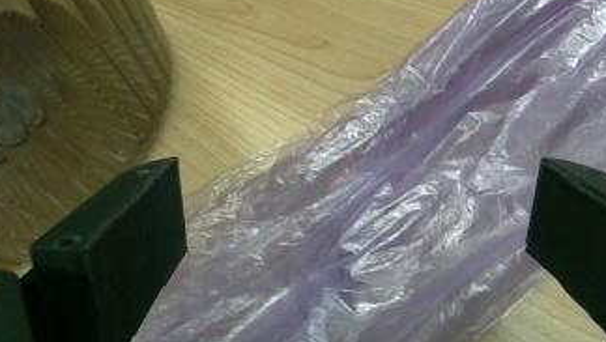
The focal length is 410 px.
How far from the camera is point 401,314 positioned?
13.3 centimetres

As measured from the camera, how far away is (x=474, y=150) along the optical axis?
154mm

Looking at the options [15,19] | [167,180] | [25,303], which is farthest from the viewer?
[15,19]

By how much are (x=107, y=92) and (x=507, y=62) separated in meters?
0.167

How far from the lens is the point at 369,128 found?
166 mm

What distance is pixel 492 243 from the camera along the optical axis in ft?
0.451

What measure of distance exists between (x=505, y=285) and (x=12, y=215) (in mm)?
170

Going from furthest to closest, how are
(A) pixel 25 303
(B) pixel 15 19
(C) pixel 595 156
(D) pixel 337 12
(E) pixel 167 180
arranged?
(D) pixel 337 12, (C) pixel 595 156, (B) pixel 15 19, (E) pixel 167 180, (A) pixel 25 303

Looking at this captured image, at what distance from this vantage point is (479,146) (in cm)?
15.4

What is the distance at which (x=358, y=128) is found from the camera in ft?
0.546

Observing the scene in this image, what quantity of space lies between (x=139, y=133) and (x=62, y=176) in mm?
38

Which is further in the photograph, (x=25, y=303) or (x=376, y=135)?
(x=376, y=135)

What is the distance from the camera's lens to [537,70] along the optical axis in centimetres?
16.5

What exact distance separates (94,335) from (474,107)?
149 millimetres

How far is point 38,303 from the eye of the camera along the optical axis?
62 millimetres

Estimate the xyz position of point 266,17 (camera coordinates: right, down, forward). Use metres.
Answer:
(-0.018, -0.078, 0.205)

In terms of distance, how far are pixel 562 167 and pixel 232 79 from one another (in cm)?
14.5

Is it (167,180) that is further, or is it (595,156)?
(595,156)

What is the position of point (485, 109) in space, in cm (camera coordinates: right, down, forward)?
(7.4, -2.5, 16.1)

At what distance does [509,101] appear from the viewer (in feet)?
0.525

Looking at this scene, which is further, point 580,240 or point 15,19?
point 15,19

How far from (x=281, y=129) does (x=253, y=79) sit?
3.2 centimetres

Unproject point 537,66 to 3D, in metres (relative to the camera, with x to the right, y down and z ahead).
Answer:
(0.100, -0.045, 0.166)
